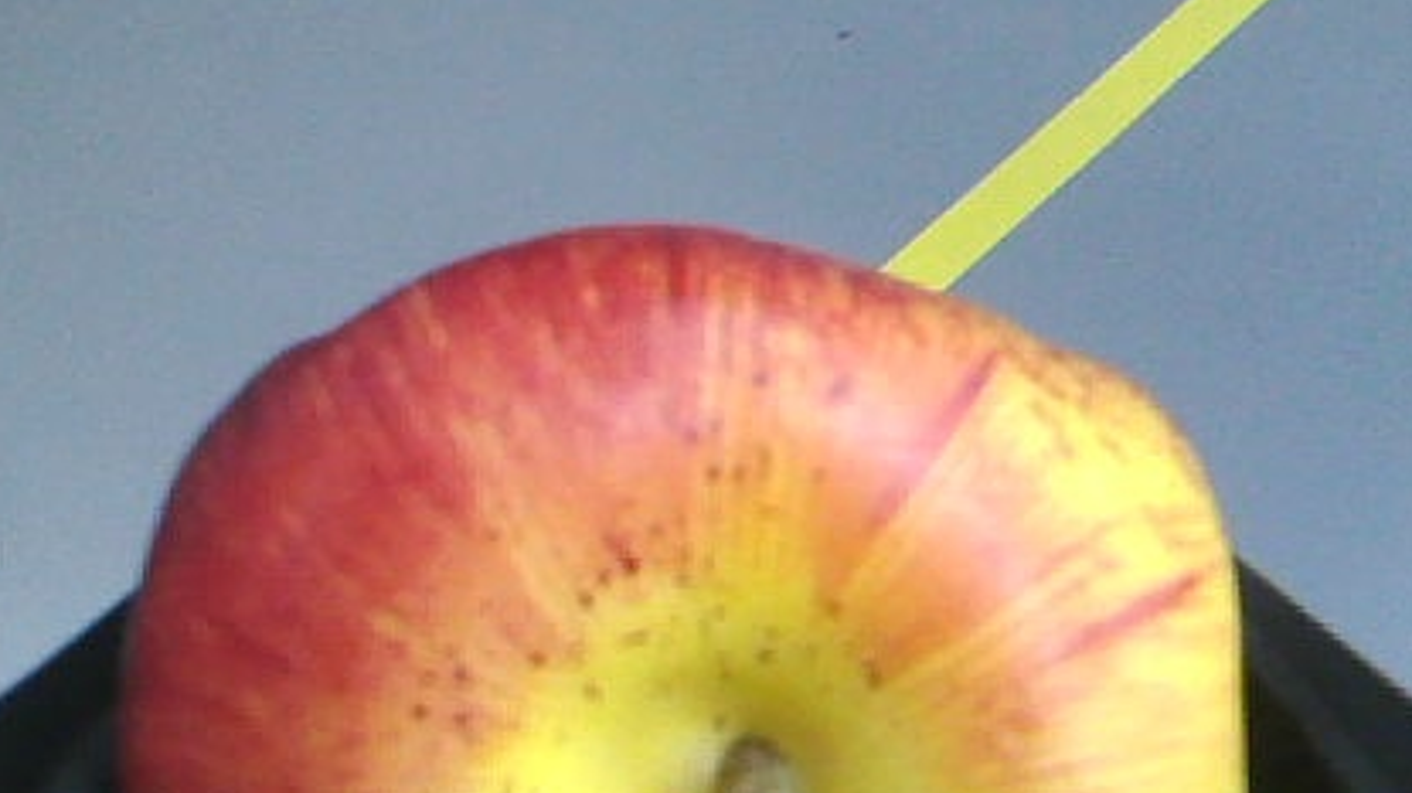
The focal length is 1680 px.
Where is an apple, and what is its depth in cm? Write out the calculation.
Pixel: (682, 678)
Edges: (127, 668), (1240, 668)
Apparent size = 1240 − 127 = 1113 px
Physical size ≈ 6.2 cm
Distance = focal length × physical size ÷ apparent size = 1680 × 6.2 ÷ 1113 = 9.4 cm
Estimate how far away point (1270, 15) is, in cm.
163.5
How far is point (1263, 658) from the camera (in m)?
0.10
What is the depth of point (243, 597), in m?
0.09
